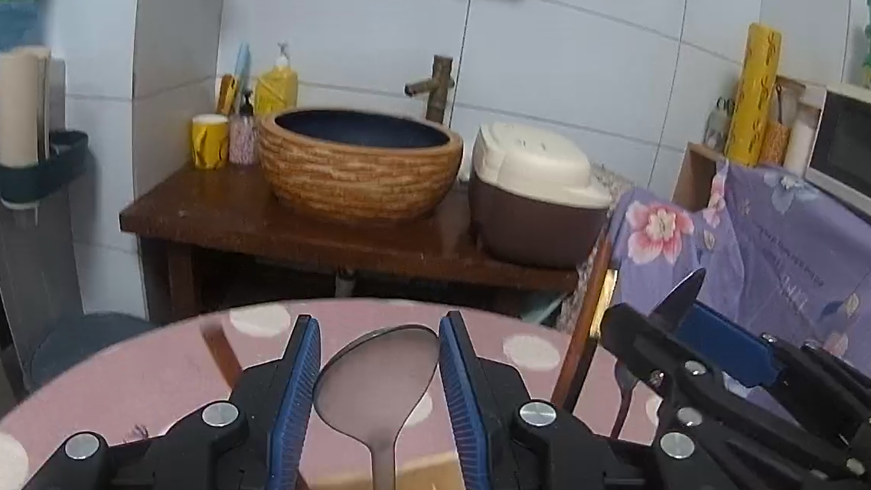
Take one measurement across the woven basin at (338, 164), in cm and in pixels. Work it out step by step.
Real size ~ 34.0 cm
Edges: (260, 156), (455, 178)
Size in pixels = sqrt((455 - 260)**2 + (178 - 156)**2) = 196 px
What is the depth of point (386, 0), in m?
1.02
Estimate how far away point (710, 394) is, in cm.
9.0
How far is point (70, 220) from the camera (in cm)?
79.5
